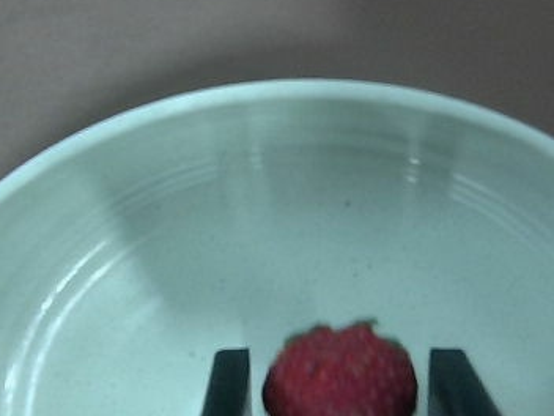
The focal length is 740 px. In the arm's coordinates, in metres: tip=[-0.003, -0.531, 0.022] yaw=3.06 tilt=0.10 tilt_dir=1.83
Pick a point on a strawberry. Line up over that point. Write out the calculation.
Strawberry: pixel (340, 397)
Going straight down, the gripper lands at: (342, 392)
Gap right in the picture ~ -0.002 m
Gap up in the picture ~ 0.008 m
Picture right, in the arm's axes = (cos(yaw), sin(yaw)) = (cos(3.06), sin(3.06)) = (-0.997, 0.082)
Picture up, in the arm's axes = (-sin(yaw), cos(yaw)) = (-0.082, -0.997)
Move = gap right * picture right + gap up * picture up = -0.002 * (-0.997, 0.082) + 0.008 * (-0.082, -0.997) = (0.001, -0.008) m
Target = tip + move = (-0.003, -0.531) + (0.001, -0.008) = (-0.002, -0.539) m
Length of the move = sqrt(0.001**2 + (-0.008)**2) = 0.008 m
Lined up already (within 0.02 m)? 0.008 < 0.02, so yes
